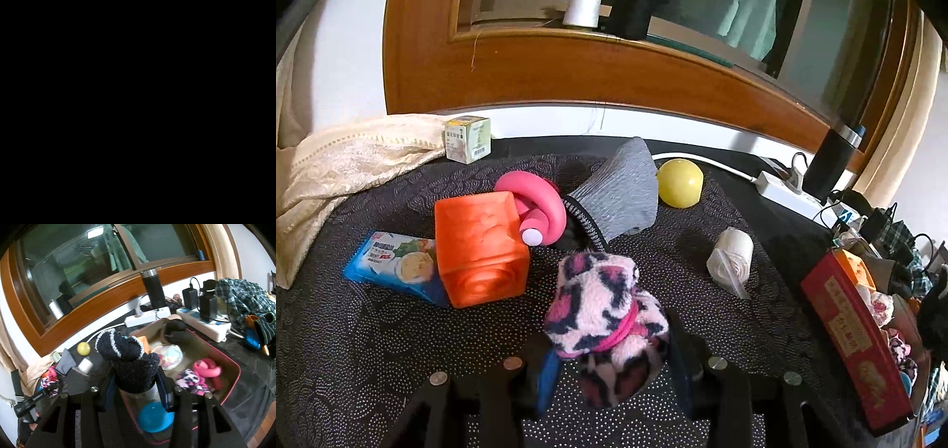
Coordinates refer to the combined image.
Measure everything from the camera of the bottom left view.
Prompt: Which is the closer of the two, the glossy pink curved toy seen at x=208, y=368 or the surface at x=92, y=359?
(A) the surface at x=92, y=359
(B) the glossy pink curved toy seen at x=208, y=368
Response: (B) the glossy pink curved toy seen at x=208, y=368

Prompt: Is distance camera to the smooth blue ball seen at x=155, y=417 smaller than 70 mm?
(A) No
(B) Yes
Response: (A) No

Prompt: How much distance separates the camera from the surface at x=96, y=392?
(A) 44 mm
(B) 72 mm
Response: (B) 72 mm

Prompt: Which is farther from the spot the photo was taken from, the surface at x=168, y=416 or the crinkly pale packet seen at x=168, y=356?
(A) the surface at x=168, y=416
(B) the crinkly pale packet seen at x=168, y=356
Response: (B) the crinkly pale packet seen at x=168, y=356

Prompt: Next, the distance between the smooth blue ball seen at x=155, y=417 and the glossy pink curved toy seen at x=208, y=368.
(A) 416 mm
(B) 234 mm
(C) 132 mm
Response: (C) 132 mm

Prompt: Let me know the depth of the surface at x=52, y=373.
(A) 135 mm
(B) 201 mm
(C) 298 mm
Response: (C) 298 mm

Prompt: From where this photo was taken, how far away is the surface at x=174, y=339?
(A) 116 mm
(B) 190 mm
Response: (B) 190 mm

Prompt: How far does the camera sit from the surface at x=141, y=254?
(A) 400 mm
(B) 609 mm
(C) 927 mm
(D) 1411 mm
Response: (B) 609 mm

